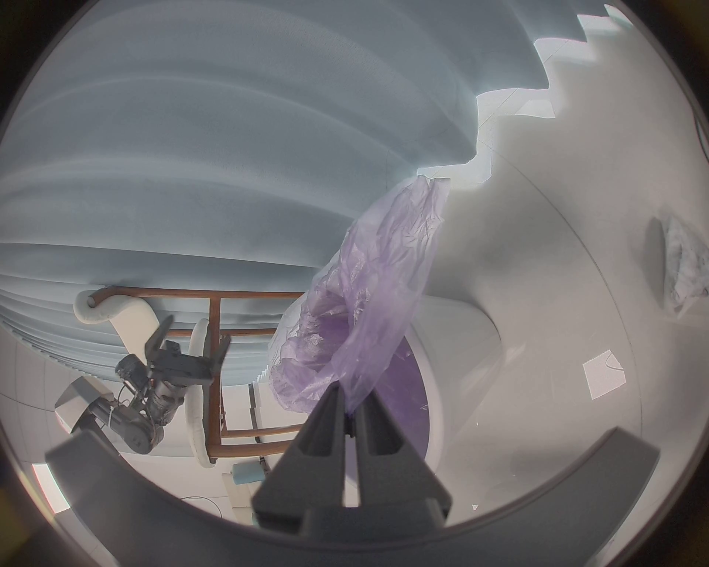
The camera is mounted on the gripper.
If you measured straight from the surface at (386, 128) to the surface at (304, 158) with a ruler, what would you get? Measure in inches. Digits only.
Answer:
5.2
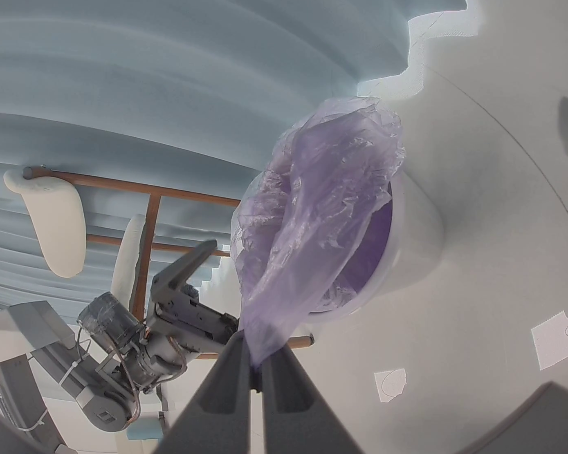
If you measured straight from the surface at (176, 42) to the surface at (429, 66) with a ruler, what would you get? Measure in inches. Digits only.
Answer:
18.6
